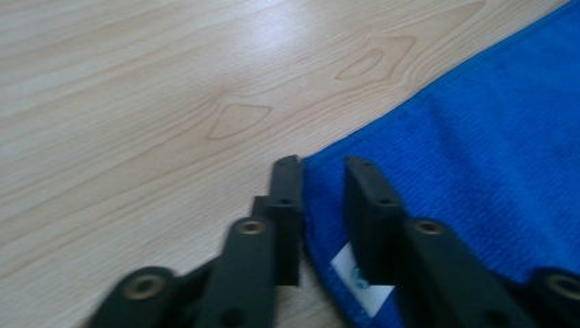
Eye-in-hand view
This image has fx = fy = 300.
What's the camera depth reading for the surface at (405, 32)?
17.1 centimeters

Compare the depth of the surface at (30, 43) and the surface at (307, 249); which is closer to the camera?
the surface at (307, 249)

What depth does the camera see the surface at (468, 112) at?
13.0 centimeters

Now determine: the surface at (119, 107) or the surface at (454, 253), which is farther from the camera?
the surface at (119, 107)

Need depth of the surface at (125, 41) from the camera.
14.6 centimeters

How far is the surface at (454, 253) from the surface at (119, 107)?
13.3 centimeters

